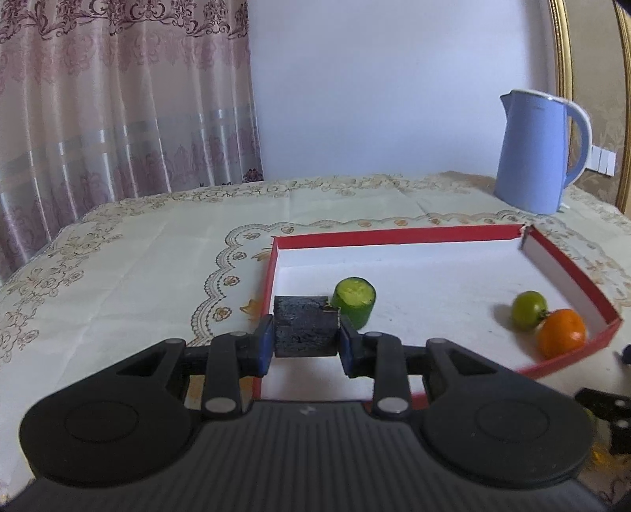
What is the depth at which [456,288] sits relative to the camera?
0.844ft

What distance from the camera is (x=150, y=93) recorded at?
2.331ft

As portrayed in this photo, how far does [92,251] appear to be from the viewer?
36.7 cm

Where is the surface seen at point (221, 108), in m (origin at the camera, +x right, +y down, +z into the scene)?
(-0.353, -0.574, 1.064)

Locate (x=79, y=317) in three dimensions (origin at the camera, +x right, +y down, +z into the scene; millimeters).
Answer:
(-241, 71, 235)

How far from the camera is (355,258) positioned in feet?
0.99

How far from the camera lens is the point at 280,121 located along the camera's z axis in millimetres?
1167

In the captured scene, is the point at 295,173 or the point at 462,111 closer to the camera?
the point at 462,111

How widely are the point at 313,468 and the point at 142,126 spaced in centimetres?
96.9

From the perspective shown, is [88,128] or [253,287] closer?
[253,287]

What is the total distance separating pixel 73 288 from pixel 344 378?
0.34m

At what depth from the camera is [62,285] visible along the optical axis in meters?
0.28

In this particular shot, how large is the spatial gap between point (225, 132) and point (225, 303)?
40.52 inches

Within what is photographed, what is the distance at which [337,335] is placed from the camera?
0.437 feet

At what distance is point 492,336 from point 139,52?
103.5cm

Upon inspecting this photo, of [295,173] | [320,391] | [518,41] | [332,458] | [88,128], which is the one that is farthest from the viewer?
[295,173]

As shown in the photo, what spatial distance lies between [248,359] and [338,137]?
114.4 cm

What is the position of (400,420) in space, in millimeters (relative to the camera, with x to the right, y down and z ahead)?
(21, 38, 56)

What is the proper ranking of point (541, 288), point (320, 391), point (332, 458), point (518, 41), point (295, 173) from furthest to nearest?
point (295, 173)
point (518, 41)
point (541, 288)
point (320, 391)
point (332, 458)

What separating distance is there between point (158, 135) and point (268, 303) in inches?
32.15

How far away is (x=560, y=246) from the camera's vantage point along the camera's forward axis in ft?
1.03

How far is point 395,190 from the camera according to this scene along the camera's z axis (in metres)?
0.52
